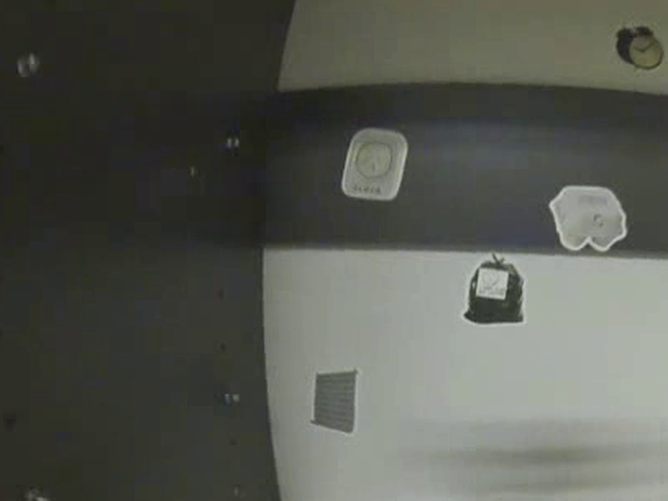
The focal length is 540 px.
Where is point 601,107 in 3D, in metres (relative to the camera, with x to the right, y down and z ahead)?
(0.156, -0.106, 0.283)

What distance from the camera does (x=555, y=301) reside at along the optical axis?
287 millimetres

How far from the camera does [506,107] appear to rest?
11.76 inches

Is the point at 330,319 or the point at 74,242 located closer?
the point at 74,242

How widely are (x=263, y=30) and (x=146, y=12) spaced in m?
0.122

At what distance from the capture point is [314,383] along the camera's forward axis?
326 millimetres

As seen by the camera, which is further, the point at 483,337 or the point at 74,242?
the point at 483,337

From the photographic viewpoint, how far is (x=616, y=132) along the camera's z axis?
280 mm

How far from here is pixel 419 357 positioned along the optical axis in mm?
308

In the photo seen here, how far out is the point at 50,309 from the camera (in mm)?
166

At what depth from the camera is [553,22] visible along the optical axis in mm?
293

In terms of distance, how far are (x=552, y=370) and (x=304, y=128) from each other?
23.2 cm

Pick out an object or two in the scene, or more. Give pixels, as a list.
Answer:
- shoe cabinet (43, 265)

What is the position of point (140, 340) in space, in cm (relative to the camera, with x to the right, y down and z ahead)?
(-8.7, 4.0, 21.7)

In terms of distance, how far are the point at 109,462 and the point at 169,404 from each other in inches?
2.10

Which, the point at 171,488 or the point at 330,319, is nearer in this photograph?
the point at 171,488

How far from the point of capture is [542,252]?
290 millimetres

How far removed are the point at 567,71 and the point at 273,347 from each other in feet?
0.891
